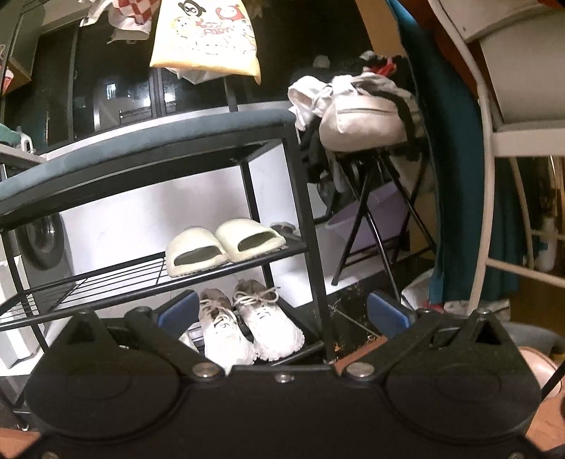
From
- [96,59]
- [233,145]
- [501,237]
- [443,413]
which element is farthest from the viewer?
[96,59]

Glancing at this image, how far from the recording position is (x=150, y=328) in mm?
72

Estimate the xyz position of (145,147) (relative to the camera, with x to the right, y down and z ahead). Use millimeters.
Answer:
(-286, -172, 480)

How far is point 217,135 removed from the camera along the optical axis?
54.7 cm

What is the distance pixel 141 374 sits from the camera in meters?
0.048

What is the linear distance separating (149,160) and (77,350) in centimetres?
53.7

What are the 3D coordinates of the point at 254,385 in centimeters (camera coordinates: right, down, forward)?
(-0.6, 3.5, 5.1)

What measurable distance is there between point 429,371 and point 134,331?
0.085 meters

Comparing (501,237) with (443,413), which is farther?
(501,237)

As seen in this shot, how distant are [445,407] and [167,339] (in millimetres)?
74

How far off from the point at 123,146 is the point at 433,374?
23.17 inches

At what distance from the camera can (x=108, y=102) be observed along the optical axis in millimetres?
1386

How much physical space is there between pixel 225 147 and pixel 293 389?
578mm

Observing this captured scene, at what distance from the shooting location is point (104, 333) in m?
0.061

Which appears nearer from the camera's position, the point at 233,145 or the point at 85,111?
the point at 233,145

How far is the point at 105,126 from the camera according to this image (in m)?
1.402

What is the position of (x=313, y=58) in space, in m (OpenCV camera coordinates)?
(0.240, -1.309, 1.696)

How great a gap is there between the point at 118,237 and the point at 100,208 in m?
0.201

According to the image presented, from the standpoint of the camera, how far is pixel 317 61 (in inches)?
66.85

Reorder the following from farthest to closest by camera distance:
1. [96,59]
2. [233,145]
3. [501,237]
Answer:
1. [96,59]
2. [233,145]
3. [501,237]

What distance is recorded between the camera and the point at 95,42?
1267 mm

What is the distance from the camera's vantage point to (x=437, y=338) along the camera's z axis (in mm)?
72
